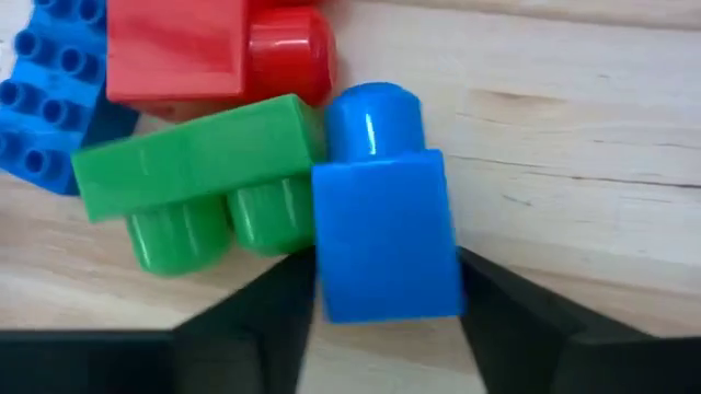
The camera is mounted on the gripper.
Question: In this photo, which edge of the red block at column 214, row 49 faces toward the blue block at column 382, row 208: right or left?
Answer: right

Question: After the wrist spins the camera half a turn around its viewing axis, where would the blue block at column 382, row 208 be relative to the red block at column 214, row 49: left or right?
Answer: left

